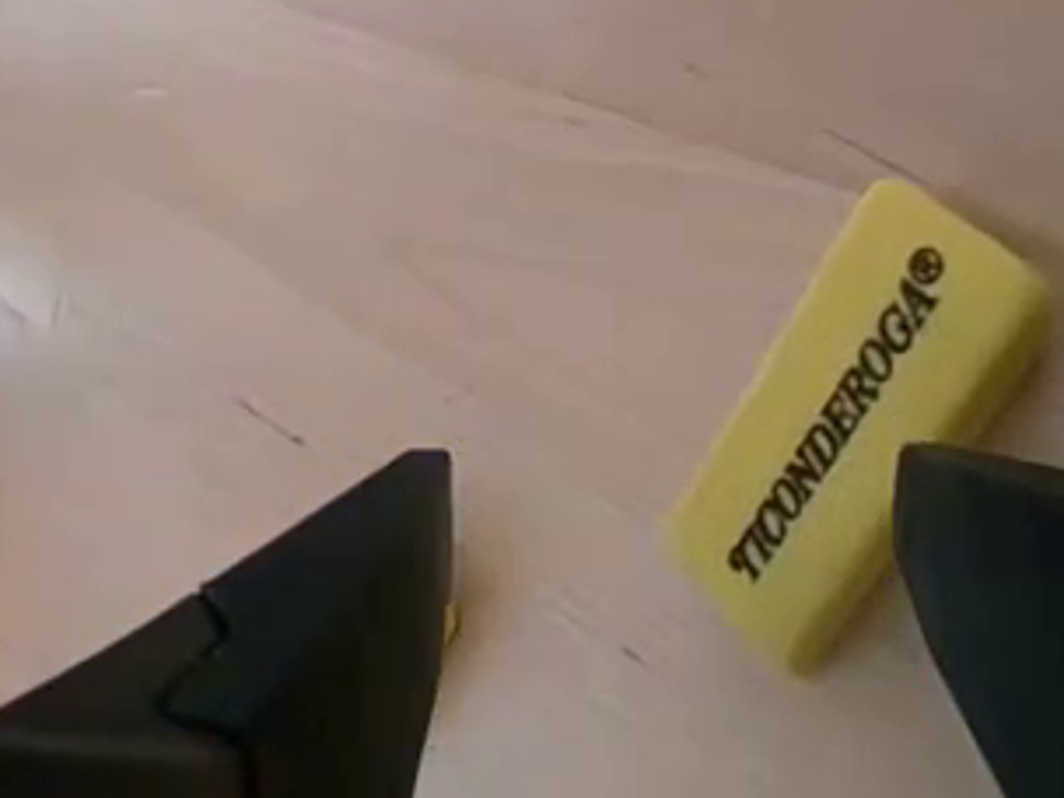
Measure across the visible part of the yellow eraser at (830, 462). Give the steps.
True size ≈ 5.2 cm
Opposite edges: (728, 621), (983, 227)
Size in pixels = √((983 - 728)² + (621 - 227)²) = 469 px
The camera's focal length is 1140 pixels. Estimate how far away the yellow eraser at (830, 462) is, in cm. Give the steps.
Distance = focal length × true size / size in pixels = 1140 × 5.2 / 469 = 12.6 cm
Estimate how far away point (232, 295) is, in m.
0.217
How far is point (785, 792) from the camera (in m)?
0.136
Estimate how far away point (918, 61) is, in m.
0.121
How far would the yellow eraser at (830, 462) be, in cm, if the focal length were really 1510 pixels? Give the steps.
Distance = focal length × true size / size in pixels = 1510 × 5.2 / 469 = 16.7 cm
